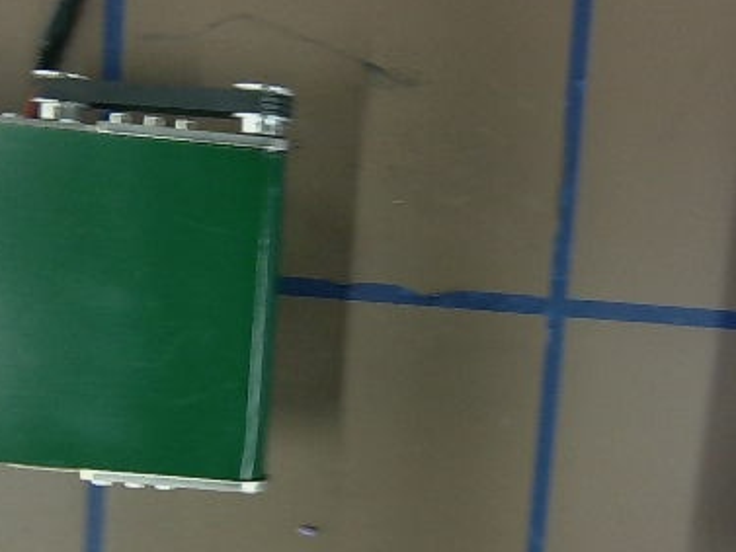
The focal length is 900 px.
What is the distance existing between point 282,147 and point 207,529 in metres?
0.213

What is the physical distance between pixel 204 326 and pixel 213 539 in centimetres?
14.0

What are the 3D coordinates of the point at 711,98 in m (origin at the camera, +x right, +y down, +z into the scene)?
(0.181, -0.093, 0.483)

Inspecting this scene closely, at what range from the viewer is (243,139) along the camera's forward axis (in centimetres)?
40.4

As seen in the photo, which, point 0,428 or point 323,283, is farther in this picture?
point 323,283

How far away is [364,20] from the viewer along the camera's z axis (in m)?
0.470

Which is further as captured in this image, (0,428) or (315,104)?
(315,104)

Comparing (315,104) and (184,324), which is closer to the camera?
(184,324)

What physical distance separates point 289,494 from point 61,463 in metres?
0.127

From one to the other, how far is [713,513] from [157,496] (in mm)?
306

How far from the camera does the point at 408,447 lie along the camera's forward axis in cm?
48.3

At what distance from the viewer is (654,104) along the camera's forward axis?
0.481m

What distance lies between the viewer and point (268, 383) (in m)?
0.414

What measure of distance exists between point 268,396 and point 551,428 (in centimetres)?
16.5

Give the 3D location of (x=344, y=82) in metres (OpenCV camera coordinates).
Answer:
(-0.012, -0.099, 0.471)

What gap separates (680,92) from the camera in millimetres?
481

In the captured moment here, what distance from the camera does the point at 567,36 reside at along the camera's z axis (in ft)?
1.563

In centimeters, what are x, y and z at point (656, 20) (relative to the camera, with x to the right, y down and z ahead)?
(15.0, -13.3, 47.9)

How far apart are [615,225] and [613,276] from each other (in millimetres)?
27

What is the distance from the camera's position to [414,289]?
1.571 feet

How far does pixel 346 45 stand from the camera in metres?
0.470
